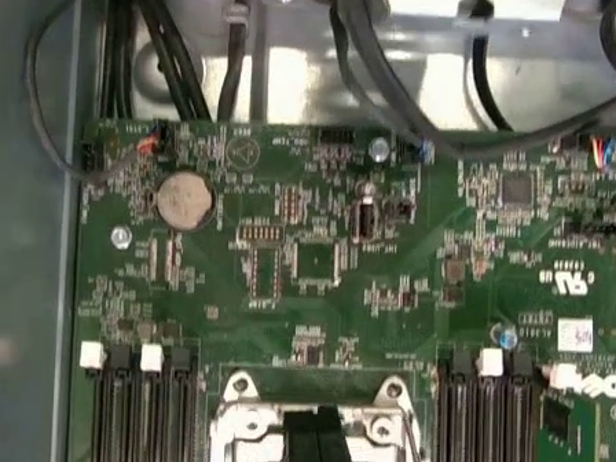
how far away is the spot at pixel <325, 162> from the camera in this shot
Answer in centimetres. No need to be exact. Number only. 20
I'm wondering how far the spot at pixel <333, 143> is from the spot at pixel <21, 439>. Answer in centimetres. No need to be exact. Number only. 14
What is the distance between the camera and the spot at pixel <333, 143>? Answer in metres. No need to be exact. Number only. 0.20
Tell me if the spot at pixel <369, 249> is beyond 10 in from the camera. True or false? False
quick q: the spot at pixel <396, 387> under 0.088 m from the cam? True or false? False
